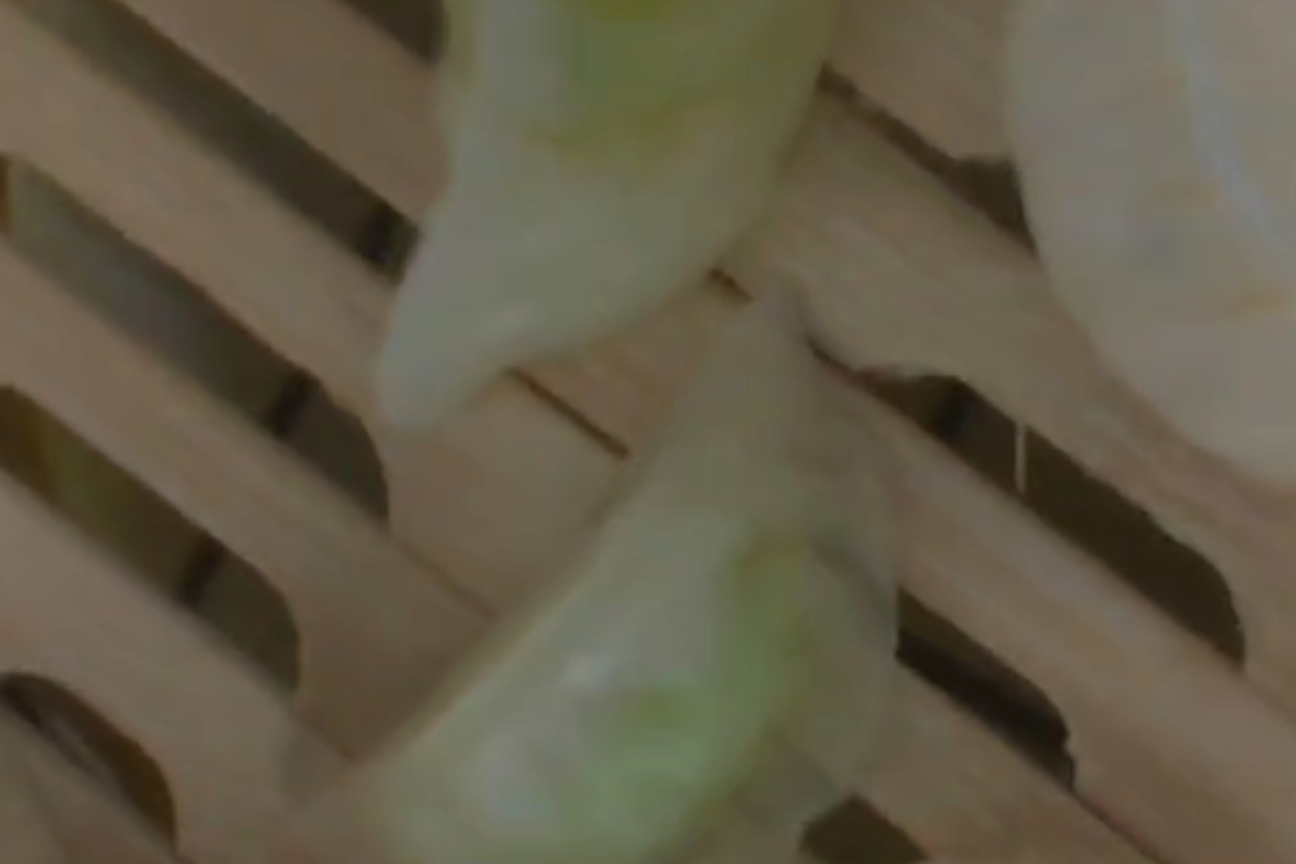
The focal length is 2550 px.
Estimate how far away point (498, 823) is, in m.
0.17
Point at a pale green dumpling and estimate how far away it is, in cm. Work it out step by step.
Pixel: (602, 783)
Opposite edges: (568, 571), (839, 801)
Span in the image = √((839 − 568)² + (801 − 571)²) = 355 px
Physical span ≈ 2.5 cm
Distance = focal length × physical span / span in the image = 2550 × 2.5 / 355 = 18.0 cm
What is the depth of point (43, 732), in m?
0.19
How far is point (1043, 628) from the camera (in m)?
0.17
